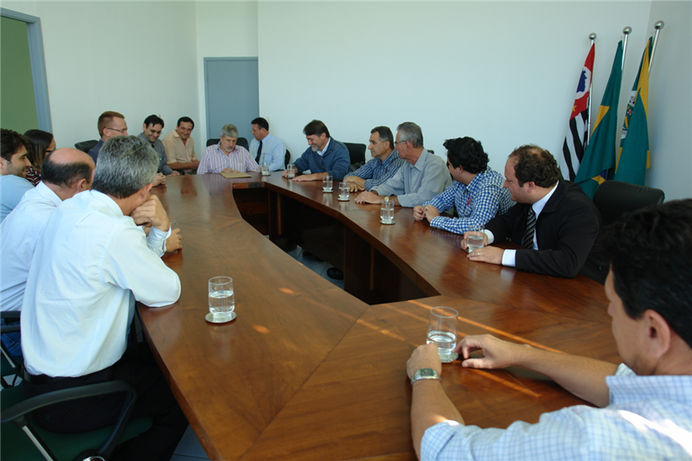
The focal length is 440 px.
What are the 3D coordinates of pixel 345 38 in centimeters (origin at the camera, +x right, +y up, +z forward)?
(-1, 270, 616)

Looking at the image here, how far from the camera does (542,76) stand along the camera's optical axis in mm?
4770

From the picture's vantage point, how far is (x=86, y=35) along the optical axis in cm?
511

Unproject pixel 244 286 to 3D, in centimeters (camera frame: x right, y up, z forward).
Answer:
(-40, -22, 173)

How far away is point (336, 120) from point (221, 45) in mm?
2693

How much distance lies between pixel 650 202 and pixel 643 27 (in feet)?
9.43

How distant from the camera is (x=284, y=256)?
2109mm

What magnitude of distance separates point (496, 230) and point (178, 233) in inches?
68.0

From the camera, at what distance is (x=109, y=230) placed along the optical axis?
4.46 feet

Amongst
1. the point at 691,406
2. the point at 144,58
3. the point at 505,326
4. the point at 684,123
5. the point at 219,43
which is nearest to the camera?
the point at 691,406

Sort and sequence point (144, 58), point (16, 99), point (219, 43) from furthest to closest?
point (219, 43) > point (144, 58) > point (16, 99)

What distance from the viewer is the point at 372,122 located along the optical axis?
6.12 meters

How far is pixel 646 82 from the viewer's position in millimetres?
3863

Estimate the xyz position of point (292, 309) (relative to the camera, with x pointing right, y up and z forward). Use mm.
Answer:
(-185, -274, 1523)

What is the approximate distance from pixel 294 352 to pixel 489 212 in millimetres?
1763

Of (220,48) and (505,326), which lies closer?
(505,326)

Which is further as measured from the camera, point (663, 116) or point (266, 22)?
point (266, 22)

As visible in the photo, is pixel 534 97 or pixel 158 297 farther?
pixel 534 97

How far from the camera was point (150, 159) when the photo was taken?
5.19ft

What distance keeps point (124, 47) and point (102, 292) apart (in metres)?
5.54

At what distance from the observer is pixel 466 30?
5.16 meters

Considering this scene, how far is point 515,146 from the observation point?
4973 millimetres

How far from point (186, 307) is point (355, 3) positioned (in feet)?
18.5
